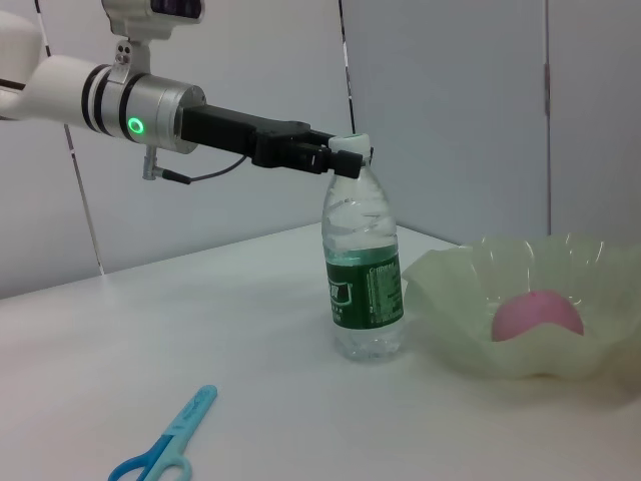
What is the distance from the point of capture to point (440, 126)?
73.4 centimetres

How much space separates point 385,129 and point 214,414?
1.707ft

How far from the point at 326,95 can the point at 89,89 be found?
47.5 centimetres

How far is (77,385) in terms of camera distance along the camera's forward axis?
0.515 m

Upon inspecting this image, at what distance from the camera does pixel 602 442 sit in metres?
0.366

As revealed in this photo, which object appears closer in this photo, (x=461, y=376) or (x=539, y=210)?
(x=461, y=376)

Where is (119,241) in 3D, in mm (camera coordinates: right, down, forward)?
(-278, -1, 817)

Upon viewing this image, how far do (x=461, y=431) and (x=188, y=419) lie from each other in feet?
0.619

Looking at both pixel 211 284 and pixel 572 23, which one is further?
pixel 211 284

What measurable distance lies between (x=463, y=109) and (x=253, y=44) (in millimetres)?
319

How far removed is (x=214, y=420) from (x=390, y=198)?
514 mm

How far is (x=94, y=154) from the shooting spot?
0.779m

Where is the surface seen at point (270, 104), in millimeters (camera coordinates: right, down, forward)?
(-80, -196, 867)

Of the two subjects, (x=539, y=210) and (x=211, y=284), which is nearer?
(x=539, y=210)

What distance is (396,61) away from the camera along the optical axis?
787 mm

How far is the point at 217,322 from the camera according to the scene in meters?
0.610

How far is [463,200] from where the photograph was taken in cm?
72.6

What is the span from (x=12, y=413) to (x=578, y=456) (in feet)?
1.357

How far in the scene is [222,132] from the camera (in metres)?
0.469

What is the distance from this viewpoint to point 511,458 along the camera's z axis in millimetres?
363

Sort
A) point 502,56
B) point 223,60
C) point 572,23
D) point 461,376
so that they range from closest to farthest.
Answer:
point 461,376 → point 572,23 → point 502,56 → point 223,60

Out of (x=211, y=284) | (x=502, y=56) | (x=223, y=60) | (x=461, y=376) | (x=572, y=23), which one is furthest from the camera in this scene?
(x=223, y=60)

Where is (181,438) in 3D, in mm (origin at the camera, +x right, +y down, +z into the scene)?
(-97, 132, 408)
